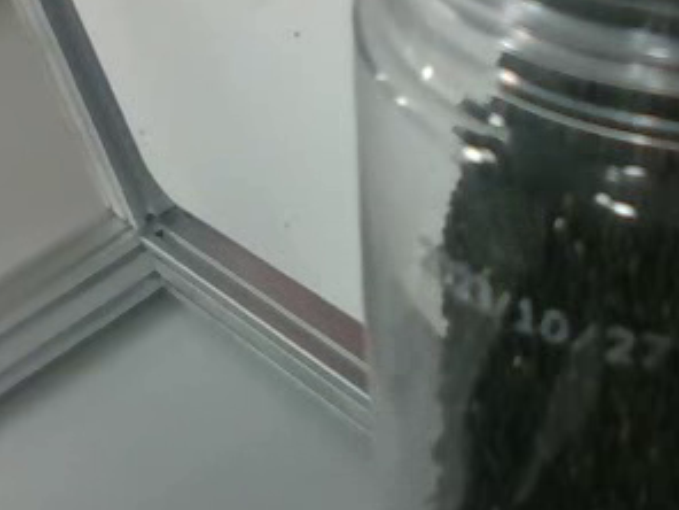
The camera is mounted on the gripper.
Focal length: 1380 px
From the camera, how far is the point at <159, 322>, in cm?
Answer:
Roughly 112.9 centimeters
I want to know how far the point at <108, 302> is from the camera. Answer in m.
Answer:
Roughly 1.142 meters
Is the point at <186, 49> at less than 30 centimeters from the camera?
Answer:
No
